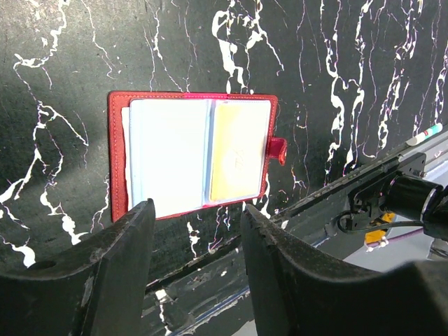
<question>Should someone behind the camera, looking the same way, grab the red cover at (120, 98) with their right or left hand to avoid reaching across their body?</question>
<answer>left</answer>
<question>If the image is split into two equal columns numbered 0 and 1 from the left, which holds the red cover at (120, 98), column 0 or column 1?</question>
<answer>column 0</answer>
